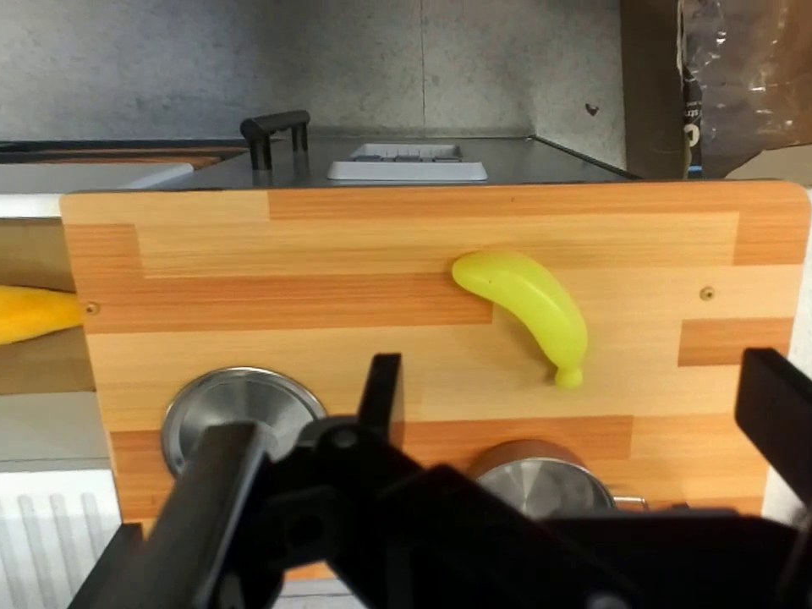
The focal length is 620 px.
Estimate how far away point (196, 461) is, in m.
0.105
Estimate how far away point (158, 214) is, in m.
0.315
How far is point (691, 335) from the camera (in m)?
0.362
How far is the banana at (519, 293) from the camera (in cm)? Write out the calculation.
Real size ~ 8.3 cm
Edges: (477, 251), (584, 359)
Apparent size = sqrt((584 - 477)**2 + (359 - 251)**2) = 152 px
Depth = focal length * real size / apparent size = 620 * 8.3 / 152 = 33.9 cm
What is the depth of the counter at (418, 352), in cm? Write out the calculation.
Real size ~ 39.8 cm
Edges: (88, 355), (787, 349)
Apparent size = sqrt((787 - 88)**2 + (355 - 349)**2) = 699 px
Depth = focal length * real size / apparent size = 620 * 39.8 / 699 = 35.3 cm
